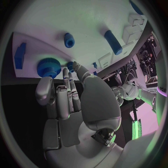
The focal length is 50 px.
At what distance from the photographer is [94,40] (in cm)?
7.3

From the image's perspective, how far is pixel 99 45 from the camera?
0.09m

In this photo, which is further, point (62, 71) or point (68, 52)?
point (62, 71)

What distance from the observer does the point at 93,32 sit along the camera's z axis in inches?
2.26

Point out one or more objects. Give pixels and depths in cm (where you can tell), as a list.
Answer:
- blue ring (69, 39)
- blue gear (48, 67): 8.5 cm
- blue cylinder (113, 42): 5.5 cm
- blue block (19, 55)

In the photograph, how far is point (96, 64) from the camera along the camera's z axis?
0.18m

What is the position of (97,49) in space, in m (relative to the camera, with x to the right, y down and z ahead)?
(0.037, -0.071, 0.105)

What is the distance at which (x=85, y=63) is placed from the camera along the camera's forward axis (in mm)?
159

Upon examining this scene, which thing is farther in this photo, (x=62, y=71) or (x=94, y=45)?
(x=62, y=71)

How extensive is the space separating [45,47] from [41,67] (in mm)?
36

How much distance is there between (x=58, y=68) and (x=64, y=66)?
1.02 inches

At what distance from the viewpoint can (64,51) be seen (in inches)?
2.83

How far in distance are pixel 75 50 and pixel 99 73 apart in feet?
1.08

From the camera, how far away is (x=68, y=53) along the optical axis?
0.08 meters

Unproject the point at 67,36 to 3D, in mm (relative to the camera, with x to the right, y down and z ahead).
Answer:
(-18, -47, 45)

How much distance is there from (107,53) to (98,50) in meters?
0.06

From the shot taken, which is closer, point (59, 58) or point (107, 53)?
point (59, 58)

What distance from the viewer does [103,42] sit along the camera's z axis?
0.271 ft
